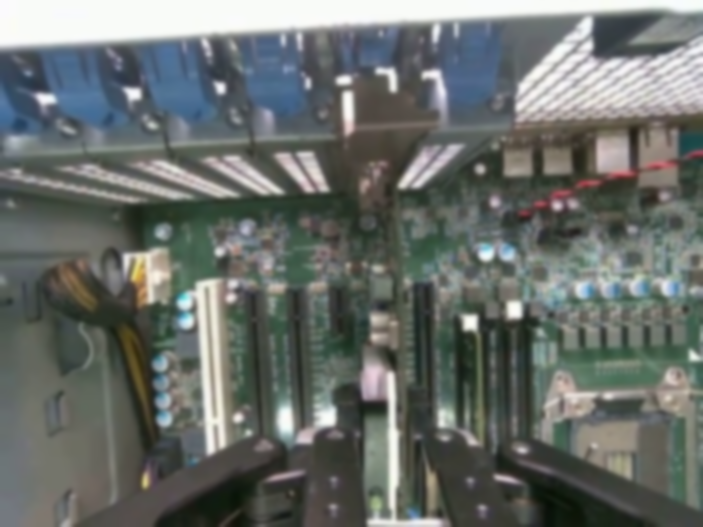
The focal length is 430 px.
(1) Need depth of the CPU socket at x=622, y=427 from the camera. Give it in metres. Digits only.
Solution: 0.210
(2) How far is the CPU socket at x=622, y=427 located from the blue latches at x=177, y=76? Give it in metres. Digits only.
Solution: 0.239
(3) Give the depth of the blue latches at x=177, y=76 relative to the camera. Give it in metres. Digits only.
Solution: 0.087
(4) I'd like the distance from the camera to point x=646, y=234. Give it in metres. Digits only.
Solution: 0.208
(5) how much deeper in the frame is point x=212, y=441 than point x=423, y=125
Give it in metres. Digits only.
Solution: 0.100
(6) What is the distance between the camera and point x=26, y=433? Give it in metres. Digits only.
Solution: 0.142
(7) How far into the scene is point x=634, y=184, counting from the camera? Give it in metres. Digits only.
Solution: 0.181
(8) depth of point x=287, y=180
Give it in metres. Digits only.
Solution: 0.161
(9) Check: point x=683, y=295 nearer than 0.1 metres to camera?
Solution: no
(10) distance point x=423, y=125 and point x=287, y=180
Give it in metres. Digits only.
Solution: 0.072
